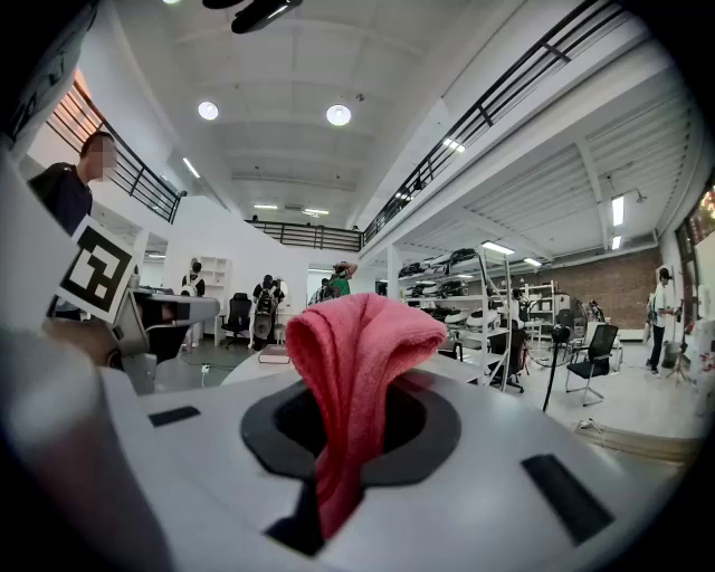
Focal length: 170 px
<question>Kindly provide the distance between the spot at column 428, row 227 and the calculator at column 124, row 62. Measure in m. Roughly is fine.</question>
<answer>This image doesn't seem to have a calculator in it.</answer>
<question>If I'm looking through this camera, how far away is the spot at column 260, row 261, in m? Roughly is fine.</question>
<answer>Estimated at 3.5 m.</answer>
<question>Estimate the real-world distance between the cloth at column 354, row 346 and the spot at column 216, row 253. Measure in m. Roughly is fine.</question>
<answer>About 4.3 m apart.</answer>
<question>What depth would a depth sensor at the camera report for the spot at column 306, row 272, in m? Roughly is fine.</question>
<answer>About 4.1 m from the camera.</answer>
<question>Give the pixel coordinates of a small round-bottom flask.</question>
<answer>I don't see any small round-bottom flask in this image.</answer>
